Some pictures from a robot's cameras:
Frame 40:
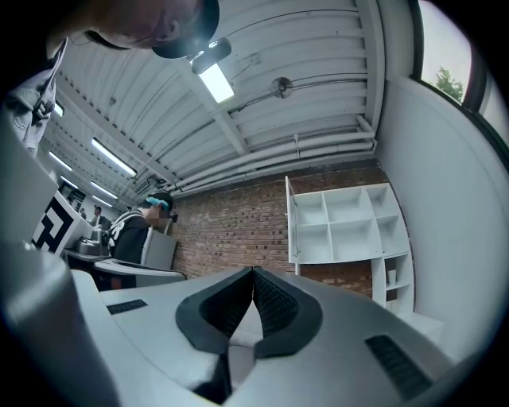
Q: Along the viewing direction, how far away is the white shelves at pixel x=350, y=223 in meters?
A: about 0.90 m
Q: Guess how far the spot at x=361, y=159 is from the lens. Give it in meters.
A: about 1.38 m
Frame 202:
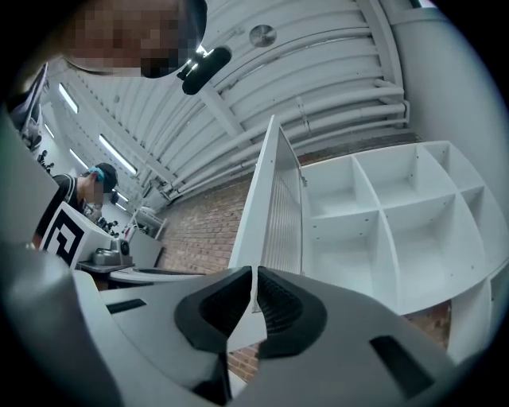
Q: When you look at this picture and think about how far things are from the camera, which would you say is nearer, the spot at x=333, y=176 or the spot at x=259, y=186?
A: the spot at x=259, y=186
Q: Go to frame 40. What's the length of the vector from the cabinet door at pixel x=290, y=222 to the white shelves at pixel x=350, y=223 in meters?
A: about 0.63 m
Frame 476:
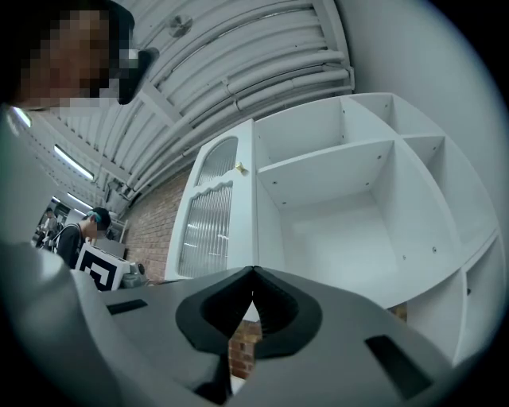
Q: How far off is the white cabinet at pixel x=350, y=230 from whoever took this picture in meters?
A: about 0.35 m
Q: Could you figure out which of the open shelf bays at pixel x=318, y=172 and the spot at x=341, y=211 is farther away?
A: the spot at x=341, y=211
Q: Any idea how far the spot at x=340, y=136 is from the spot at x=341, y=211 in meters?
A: about 0.41 m
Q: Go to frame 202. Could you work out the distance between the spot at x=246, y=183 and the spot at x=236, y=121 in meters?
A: about 0.79 m
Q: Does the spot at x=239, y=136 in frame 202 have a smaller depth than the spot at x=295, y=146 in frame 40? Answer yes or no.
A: yes
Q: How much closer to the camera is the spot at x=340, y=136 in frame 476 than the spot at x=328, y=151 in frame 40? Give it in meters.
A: 0.83 m
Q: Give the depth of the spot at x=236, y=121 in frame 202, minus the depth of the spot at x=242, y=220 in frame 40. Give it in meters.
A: -0.37 m
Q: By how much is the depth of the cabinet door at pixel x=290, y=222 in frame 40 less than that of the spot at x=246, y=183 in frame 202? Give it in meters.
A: 0.63 m
